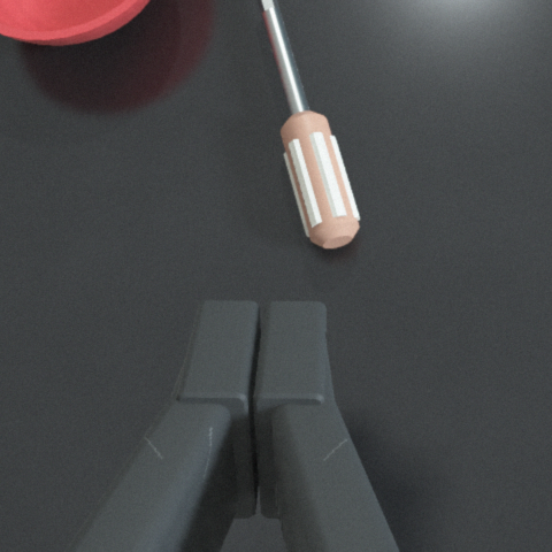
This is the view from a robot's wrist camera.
Prompt: Determine the axial distance between the fingertips and the screwdriver. Answer in inches.
Response: Looking down the gripper's axis, the fingertips are behind the screwdriver by 4 inches.

Prompt: The point at x=35, y=383: left or right of the hand?
Response: The point at x=35, y=383 lies to the gripper's left.

Prompt: In the direction the gripper is pointing, how far off is the point at x=35, y=383? Answer in inches.
Response: The point at x=35, y=383 lies ahead of the gripper tips, along the gripper axis, by 3 inches.

